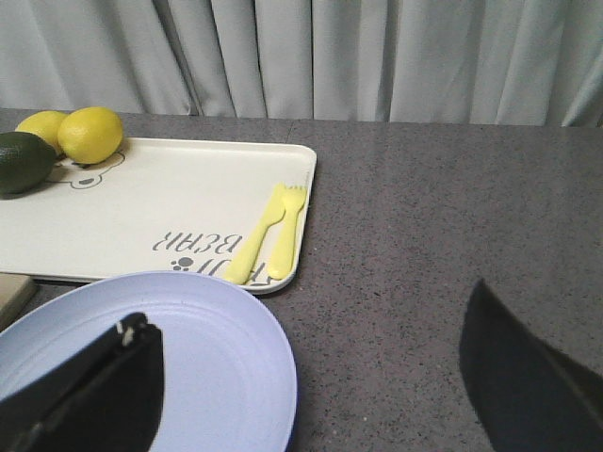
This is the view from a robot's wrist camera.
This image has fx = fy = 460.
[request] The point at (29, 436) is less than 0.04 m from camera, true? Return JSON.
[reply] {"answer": false}
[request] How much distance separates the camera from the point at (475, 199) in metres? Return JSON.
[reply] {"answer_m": 0.517}
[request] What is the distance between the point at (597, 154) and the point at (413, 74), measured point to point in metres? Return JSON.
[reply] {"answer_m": 0.254}
